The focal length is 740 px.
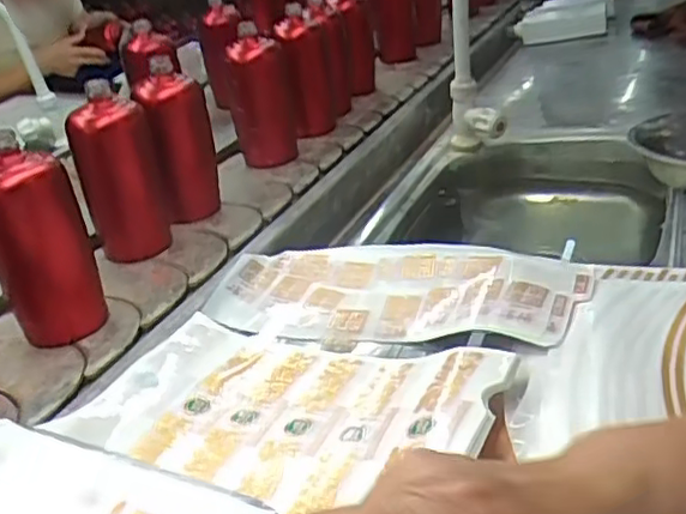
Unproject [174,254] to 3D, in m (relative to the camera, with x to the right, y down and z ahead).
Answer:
(-0.192, -0.003, 0.849)

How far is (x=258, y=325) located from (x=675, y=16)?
965mm

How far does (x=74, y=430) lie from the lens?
56.5 centimetres

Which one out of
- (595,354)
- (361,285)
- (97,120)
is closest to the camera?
(595,354)

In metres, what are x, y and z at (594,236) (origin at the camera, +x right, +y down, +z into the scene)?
(0.322, -0.026, 0.939)

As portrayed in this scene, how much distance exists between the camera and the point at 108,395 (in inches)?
22.91

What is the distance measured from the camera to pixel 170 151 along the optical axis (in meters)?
0.879

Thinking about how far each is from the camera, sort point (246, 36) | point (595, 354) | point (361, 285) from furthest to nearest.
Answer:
point (246, 36) → point (361, 285) → point (595, 354)

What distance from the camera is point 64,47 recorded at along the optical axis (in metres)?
2.205

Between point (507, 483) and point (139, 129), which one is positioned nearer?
point (507, 483)

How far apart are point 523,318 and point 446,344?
2.57 inches

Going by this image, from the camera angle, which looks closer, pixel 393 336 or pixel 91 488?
pixel 91 488

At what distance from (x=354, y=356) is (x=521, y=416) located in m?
0.163

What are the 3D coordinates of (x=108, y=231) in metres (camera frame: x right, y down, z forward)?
(-0.267, -0.029, 0.851)

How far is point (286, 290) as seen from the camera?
73.8 centimetres

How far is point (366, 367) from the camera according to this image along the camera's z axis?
594 mm

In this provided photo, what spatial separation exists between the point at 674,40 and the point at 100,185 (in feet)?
3.212

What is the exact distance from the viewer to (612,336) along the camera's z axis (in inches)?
21.56

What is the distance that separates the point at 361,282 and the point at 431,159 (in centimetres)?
41.7

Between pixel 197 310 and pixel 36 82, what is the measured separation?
93.9cm

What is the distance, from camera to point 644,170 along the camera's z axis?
3.311ft

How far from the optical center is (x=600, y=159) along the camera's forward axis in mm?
1036

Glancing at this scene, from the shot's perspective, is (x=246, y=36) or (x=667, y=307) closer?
(x=667, y=307)
